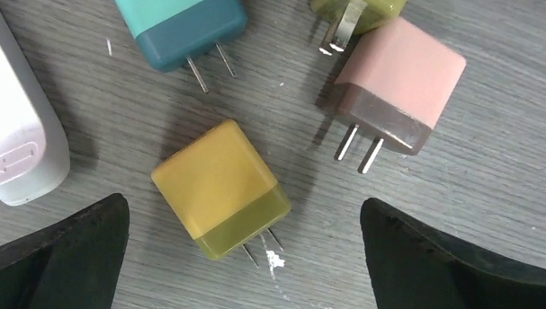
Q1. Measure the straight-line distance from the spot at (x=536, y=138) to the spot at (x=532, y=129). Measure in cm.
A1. 0.5 centimetres.

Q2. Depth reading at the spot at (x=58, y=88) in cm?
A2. 16.0 centimetres.

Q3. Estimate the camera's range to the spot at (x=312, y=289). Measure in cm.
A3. 19.1 centimetres.

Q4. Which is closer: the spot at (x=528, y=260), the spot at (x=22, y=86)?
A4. The spot at (x=22, y=86).

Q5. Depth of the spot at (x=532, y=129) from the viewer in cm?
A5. 19.6 centimetres.

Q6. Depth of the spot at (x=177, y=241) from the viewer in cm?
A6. 17.7 centimetres.

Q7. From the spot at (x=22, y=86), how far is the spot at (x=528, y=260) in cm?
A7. 24.9 centimetres.

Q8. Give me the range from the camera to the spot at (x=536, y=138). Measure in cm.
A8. 19.7 centimetres.

